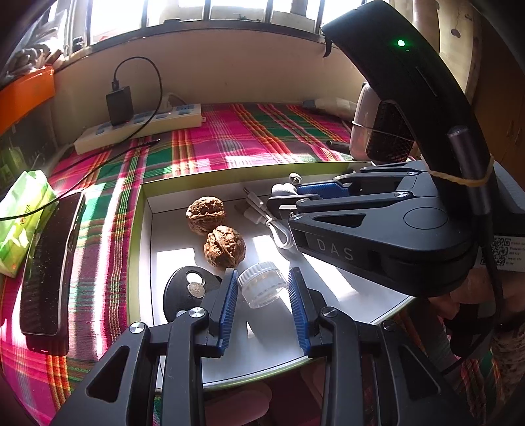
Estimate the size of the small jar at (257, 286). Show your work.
Physical span ≈ 2.5 cm
Endpoints: (243, 295), (280, 272)
Apparent span = √((280 − 243)² + (295 − 272)²) = 44 px
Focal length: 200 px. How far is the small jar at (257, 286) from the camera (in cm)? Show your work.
Distance from the camera = focal length × physical span ÷ apparent span = 200 × 2.5 ÷ 44 = 11.4 cm
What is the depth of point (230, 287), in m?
0.099
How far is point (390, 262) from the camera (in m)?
0.055
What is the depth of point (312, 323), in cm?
7.1
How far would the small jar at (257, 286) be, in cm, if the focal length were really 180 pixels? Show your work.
Distance from the camera = focal length × physical span ÷ apparent span = 180 × 2.5 ÷ 44 = 10.2 cm
